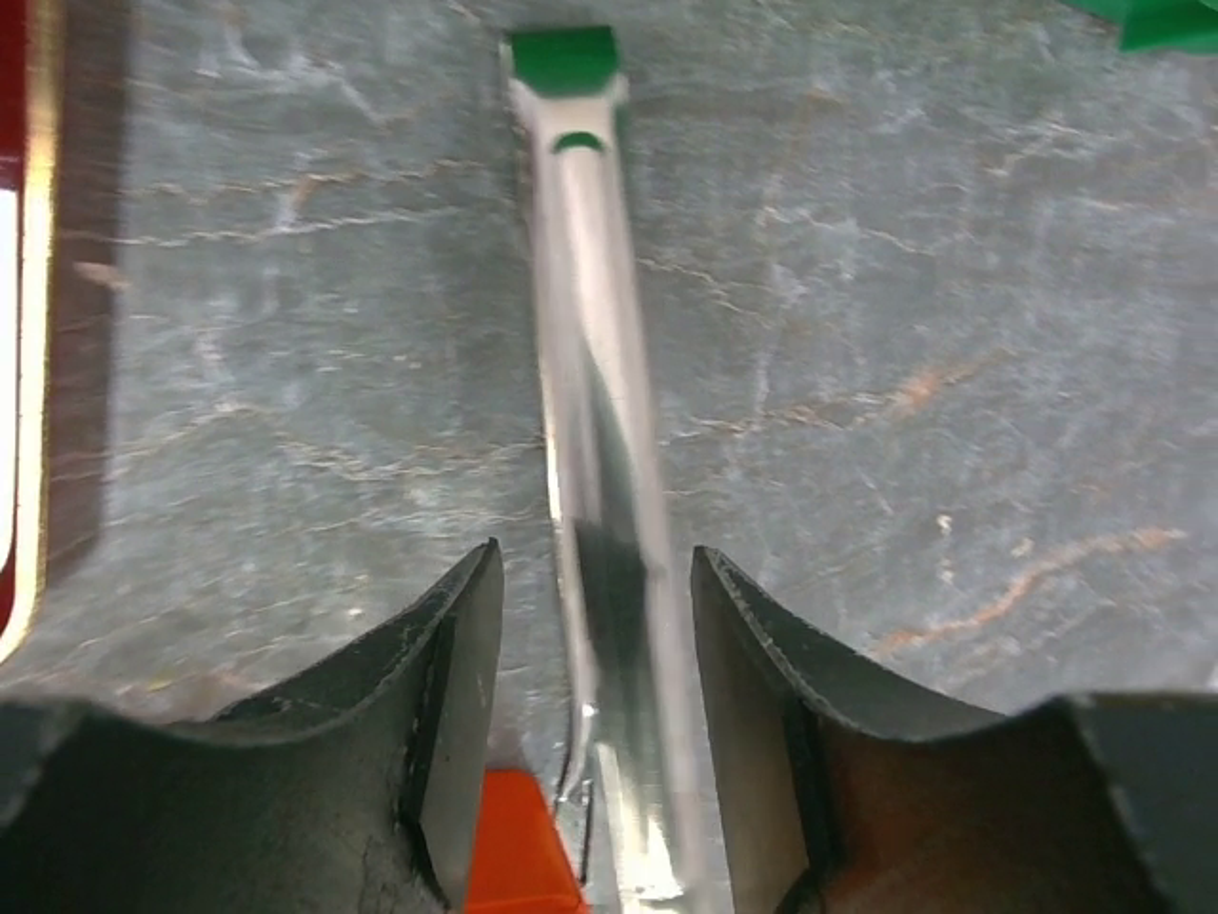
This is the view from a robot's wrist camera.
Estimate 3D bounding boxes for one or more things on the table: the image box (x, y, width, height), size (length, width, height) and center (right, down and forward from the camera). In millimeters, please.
green object: [508, 27, 111, 70], [23, 14, 16], [-11, -89, 168] mm

